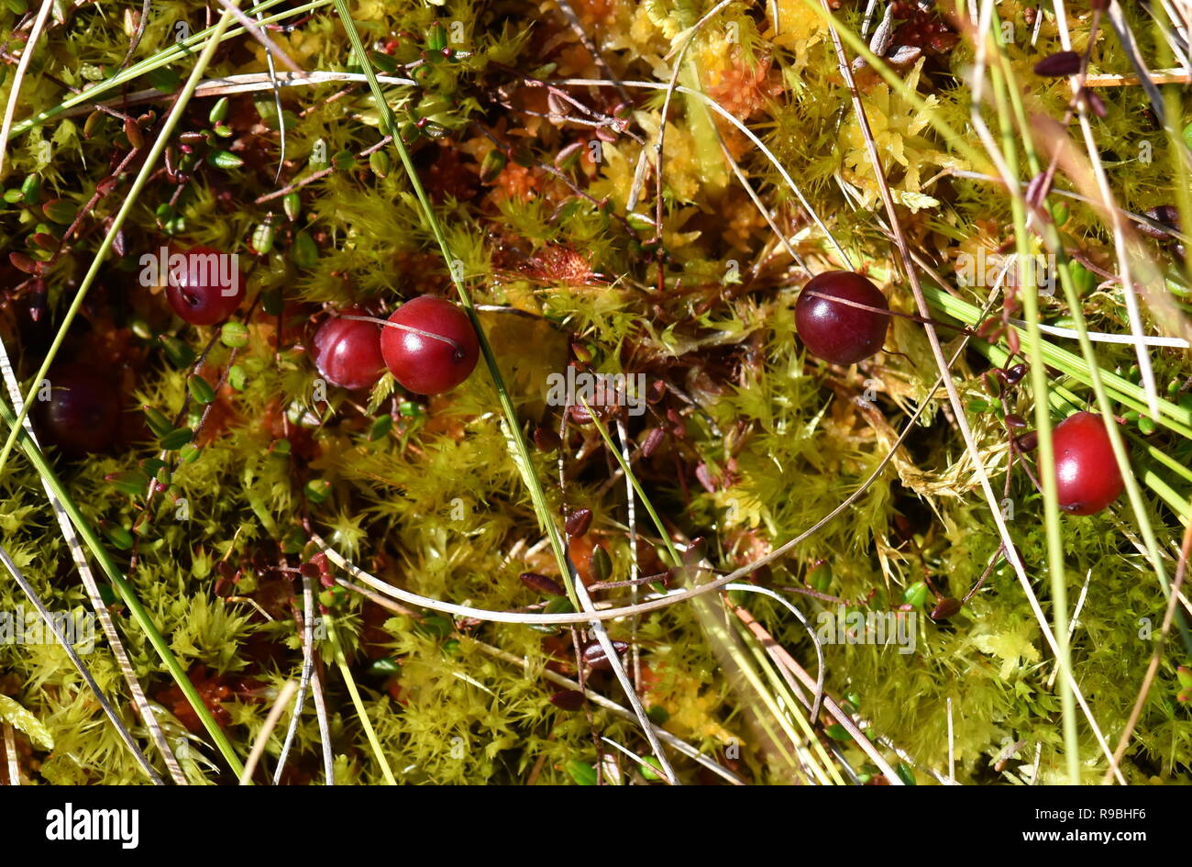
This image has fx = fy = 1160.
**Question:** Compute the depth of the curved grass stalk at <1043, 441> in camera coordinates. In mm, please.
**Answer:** It's 117 mm away.

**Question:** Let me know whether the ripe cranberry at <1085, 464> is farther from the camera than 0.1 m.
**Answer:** yes

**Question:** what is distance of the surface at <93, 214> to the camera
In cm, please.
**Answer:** The camera is 15.8 cm from the surface at <93, 214>.

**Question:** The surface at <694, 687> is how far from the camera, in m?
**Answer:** About 0.163 m.

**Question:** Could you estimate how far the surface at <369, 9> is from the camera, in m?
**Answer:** Its depth is about 0.158 m.

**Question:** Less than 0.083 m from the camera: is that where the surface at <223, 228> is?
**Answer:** no

